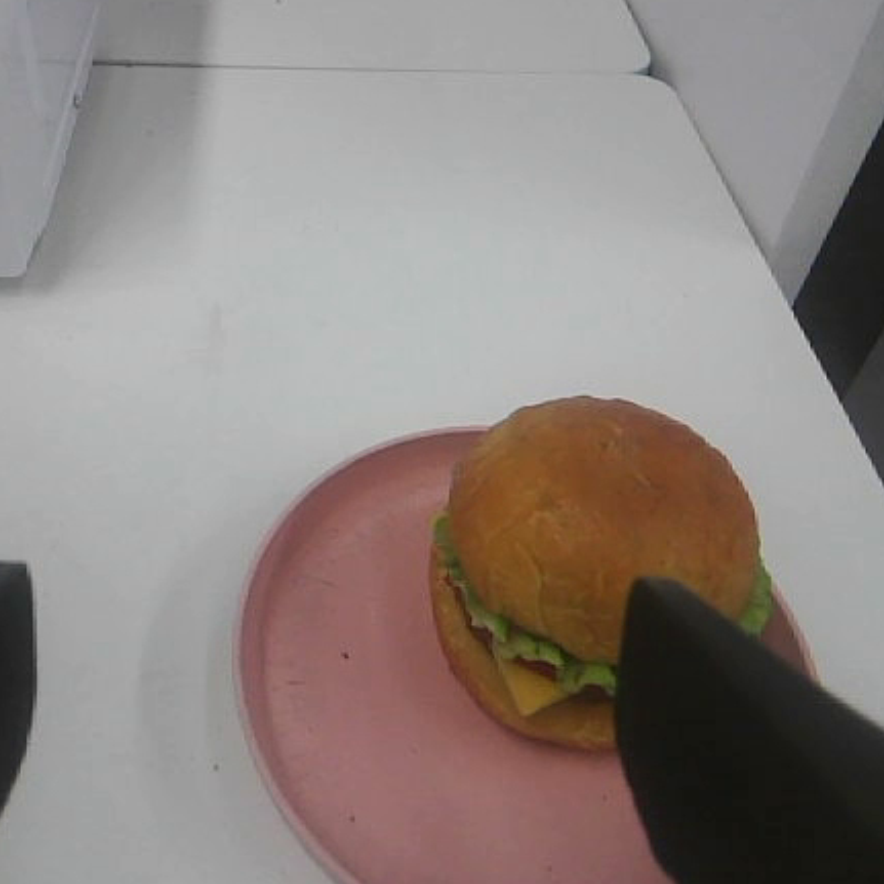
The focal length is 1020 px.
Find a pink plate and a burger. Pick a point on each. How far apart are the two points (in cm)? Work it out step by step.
Pink plate: pixel (417, 800), depth ≈ 34.7 cm
Burger: pixel (587, 495), depth ≈ 32.2 cm
Gap across the image ≈ 11.8 cm
Depth gap = 34.7 - 32.2 = 2.5 cm
Distance = √(gap across the image² + depth gap²) = √(11.8² + 2.5²) = 12.1 cm
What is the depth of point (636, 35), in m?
0.73
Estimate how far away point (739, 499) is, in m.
0.34
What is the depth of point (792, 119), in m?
0.55
